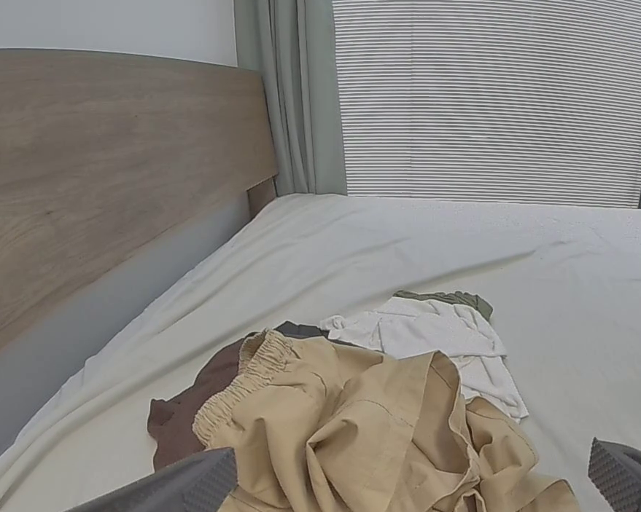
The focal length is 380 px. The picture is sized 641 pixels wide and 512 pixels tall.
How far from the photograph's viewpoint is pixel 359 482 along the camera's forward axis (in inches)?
9.86

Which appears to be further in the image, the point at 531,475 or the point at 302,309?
the point at 302,309

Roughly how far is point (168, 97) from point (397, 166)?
921 millimetres

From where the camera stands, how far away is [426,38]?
128.4 centimetres

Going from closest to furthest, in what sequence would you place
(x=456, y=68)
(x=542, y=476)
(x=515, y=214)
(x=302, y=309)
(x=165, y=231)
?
(x=542, y=476), (x=302, y=309), (x=165, y=231), (x=515, y=214), (x=456, y=68)

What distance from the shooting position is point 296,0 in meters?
1.17

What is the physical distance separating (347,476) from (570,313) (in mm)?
535

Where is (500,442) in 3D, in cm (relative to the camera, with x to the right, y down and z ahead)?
(15.3, 16.7, 28.5)

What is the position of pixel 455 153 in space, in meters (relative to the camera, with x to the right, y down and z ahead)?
(0.525, -0.416, 1.405)

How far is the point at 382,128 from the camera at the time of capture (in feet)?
4.72

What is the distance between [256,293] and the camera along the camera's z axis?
74.5cm

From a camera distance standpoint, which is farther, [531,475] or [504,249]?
[504,249]

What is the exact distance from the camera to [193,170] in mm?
941

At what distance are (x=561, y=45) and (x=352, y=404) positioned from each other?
5.118 feet

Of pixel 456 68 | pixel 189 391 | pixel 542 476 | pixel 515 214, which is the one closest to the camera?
pixel 542 476

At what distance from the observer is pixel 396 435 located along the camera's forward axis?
286mm

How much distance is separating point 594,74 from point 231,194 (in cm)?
143.8

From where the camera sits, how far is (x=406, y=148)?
1.44 m

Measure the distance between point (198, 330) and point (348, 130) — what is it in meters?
1.09

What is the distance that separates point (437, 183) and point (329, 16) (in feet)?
2.48

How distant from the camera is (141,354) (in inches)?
22.69

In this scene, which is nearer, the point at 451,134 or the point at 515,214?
the point at 515,214

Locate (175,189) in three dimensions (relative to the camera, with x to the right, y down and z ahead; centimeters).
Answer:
(-34.0, -15.2, 87.0)
